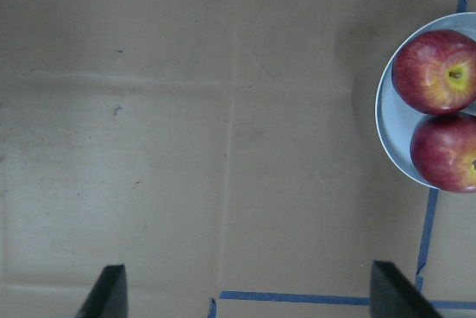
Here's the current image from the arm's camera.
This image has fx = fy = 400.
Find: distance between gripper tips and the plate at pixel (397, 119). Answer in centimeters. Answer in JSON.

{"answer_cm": 31.9}

